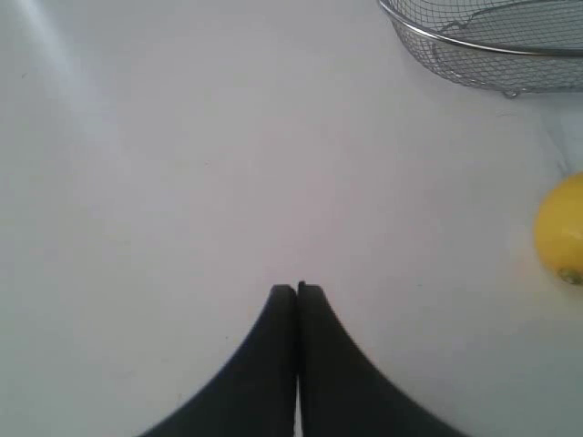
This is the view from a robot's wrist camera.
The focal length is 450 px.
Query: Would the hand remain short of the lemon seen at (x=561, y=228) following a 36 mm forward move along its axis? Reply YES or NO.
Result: YES
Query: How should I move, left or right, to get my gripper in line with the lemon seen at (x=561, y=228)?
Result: right
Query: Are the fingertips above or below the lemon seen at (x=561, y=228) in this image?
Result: below
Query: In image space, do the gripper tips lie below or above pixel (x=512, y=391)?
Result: above
